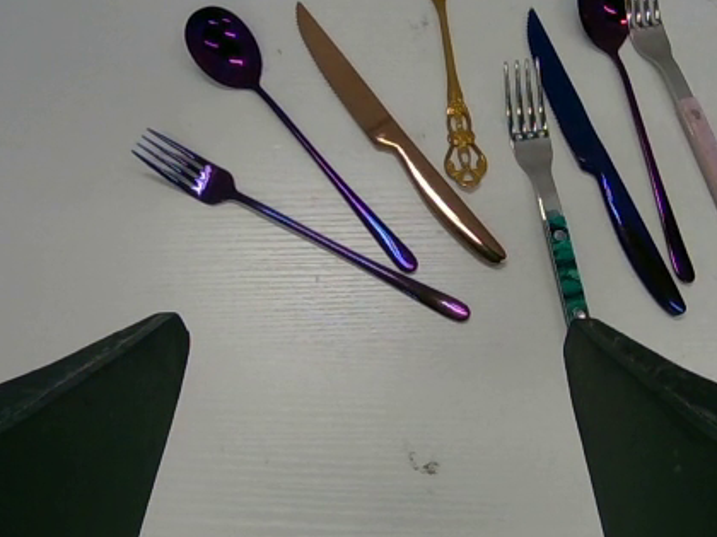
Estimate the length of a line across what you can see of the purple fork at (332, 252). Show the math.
True span ≈ 21.7 cm
Edge pixels: (138, 143), (454, 320)
Span in pixels = √((454 - 138)² + (320 - 143)²) = 362 px
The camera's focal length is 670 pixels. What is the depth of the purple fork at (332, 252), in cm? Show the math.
Depth = focal length × true span / span in pixels = 670 × 21.7 / 362 = 40.2 cm
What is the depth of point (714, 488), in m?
0.080
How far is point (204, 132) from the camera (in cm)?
40.6
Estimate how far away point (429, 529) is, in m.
0.339
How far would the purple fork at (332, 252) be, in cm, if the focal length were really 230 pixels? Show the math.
Depth = focal length × true span / span in pixels = 230 × 21.7 / 362 = 13.8 cm
